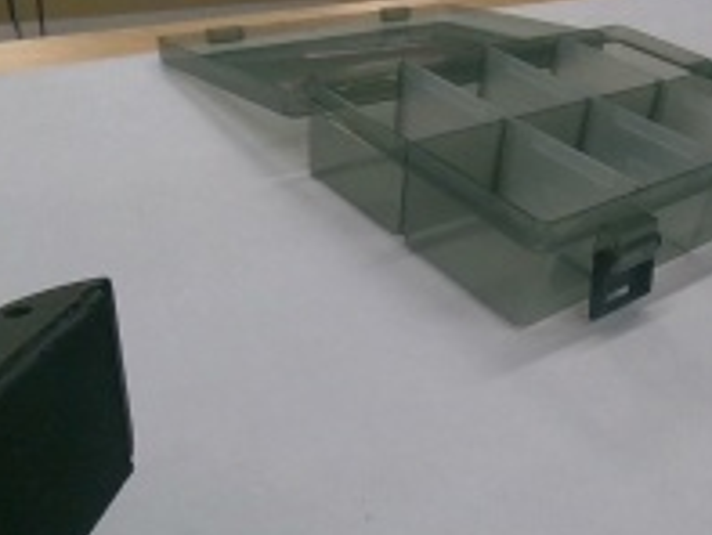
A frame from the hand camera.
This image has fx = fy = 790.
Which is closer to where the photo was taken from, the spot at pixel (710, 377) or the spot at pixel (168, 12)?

The spot at pixel (710, 377)

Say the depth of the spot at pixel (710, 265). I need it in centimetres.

29.1 centimeters

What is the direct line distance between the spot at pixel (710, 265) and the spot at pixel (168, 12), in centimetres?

152.5 centimeters

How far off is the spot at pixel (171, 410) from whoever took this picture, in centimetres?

21.5 centimeters

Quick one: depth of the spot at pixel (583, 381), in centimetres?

23.2 centimeters

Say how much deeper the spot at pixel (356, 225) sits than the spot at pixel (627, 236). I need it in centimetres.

5.6 centimeters

